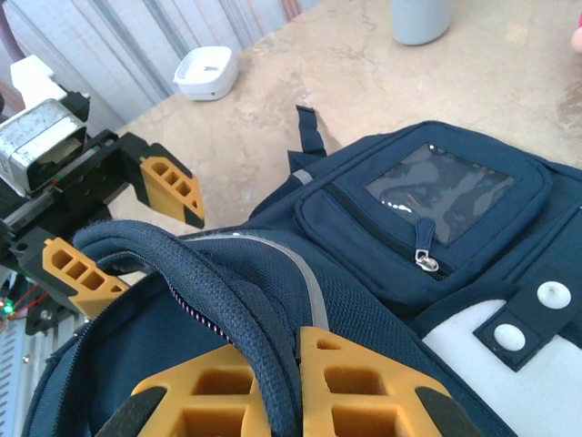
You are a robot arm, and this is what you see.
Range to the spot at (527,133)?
Depth: 34.7 centimetres.
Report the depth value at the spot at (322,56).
It's 54.9 centimetres away.
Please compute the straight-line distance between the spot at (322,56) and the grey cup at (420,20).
Straight line: 15.2 centimetres.
